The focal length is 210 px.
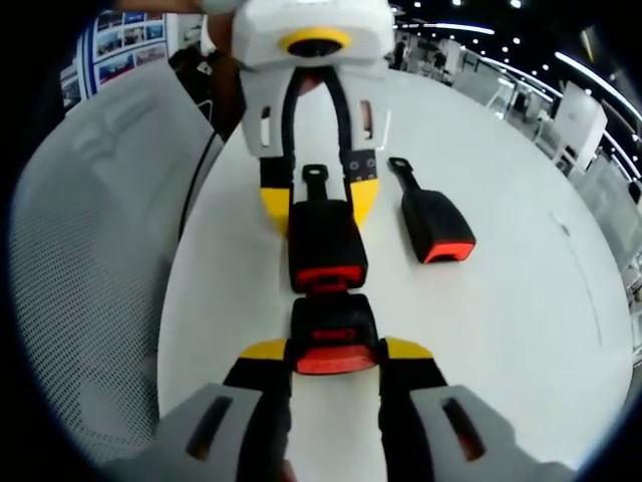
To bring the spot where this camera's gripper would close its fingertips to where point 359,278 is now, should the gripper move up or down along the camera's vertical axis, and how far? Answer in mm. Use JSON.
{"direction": "up", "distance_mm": 41}

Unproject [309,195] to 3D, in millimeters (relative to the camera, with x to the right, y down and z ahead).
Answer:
(-17, -48, 195)

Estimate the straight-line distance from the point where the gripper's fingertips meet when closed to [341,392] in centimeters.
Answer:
3.3

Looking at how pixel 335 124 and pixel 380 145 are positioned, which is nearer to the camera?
pixel 380 145

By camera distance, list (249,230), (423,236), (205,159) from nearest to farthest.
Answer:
(423,236) < (249,230) < (205,159)

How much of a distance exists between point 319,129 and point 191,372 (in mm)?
350

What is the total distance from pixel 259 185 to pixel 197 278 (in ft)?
0.390

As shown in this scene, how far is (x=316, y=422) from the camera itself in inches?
3.80

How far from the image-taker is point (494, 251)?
0.176 metres

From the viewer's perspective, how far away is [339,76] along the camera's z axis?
9.9 cm

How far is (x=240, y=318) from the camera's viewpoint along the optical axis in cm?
13.4

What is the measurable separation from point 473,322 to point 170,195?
0.331 metres

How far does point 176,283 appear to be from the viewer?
5.69 inches

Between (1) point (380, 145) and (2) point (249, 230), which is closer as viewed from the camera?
(1) point (380, 145)

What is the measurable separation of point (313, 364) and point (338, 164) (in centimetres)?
21.6

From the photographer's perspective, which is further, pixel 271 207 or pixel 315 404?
pixel 271 207

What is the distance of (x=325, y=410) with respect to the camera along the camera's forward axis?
102mm

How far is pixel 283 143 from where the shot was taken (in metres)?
0.125

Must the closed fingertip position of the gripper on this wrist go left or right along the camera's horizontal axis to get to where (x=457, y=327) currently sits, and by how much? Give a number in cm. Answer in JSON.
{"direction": "right", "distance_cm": 9.6}

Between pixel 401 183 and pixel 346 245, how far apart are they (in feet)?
0.431

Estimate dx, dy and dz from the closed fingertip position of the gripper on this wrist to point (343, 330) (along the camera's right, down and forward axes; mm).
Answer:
(5, -16, -16)

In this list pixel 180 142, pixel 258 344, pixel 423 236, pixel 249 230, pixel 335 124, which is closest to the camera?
pixel 258 344

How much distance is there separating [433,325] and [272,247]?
140mm

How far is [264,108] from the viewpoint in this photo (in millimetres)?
108

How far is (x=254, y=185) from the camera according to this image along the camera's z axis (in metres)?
0.216

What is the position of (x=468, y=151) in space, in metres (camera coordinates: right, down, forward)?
(0.273, -0.185, 0.314)

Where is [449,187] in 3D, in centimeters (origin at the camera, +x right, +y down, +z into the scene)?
(15.6, -7.6, 23.2)
